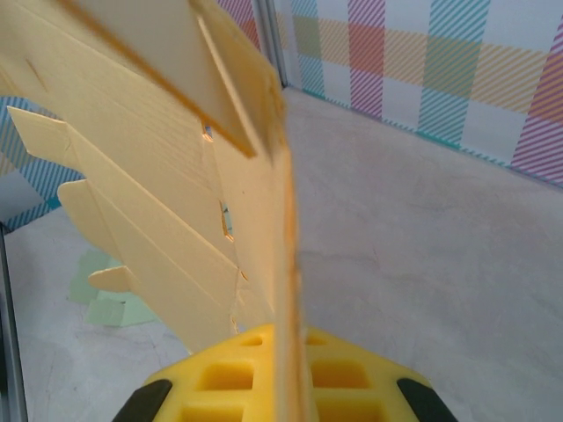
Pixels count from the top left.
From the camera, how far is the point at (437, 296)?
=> From the viewpoint of this photo, the point at (437, 296) is 40.5 cm away.
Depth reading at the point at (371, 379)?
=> The camera is separated from the point at (371, 379) by 6.3 cm.
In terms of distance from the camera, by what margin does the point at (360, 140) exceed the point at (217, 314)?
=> Relative to the camera, the point at (360, 140) is deeper than the point at (217, 314) by 47.4 cm.
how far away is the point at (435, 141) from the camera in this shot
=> The distance between the lens and the point at (435, 141) is 64.5 cm.
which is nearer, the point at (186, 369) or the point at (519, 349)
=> Measured from the camera, the closer of the point at (186, 369) and the point at (519, 349) is the point at (186, 369).
